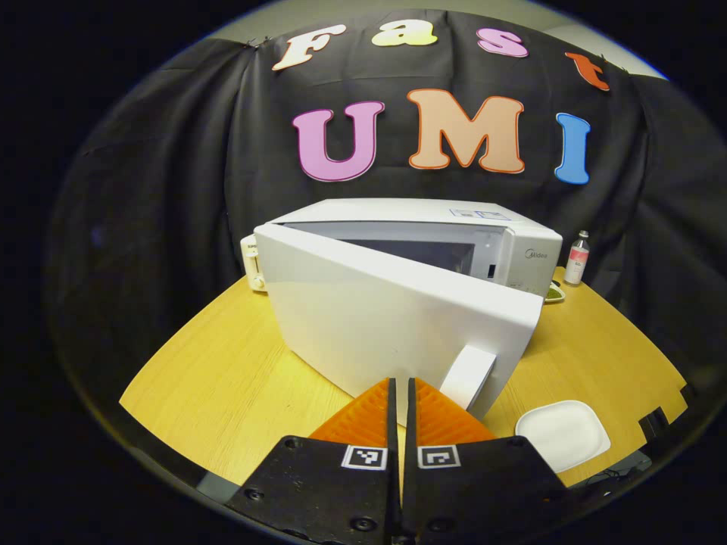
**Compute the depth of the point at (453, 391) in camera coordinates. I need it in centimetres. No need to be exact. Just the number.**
11

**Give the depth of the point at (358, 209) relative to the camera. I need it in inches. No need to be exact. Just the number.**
14

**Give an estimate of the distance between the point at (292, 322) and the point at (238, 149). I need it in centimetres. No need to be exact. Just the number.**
77

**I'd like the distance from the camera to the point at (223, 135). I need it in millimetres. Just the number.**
633

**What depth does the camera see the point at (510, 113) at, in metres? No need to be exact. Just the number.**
0.44

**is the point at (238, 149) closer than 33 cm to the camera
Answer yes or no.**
no

